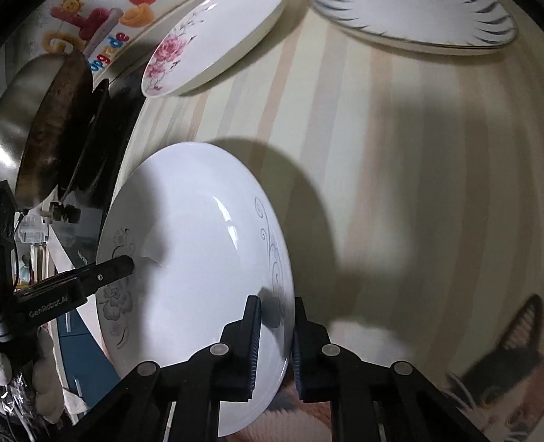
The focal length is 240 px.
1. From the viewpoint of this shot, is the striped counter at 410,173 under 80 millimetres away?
Nope
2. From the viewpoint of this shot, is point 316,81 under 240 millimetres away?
Yep
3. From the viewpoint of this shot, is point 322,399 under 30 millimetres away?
Nope
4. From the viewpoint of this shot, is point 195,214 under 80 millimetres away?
Nope
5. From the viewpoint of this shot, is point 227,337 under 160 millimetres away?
Yep
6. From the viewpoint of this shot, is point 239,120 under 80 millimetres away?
Nope
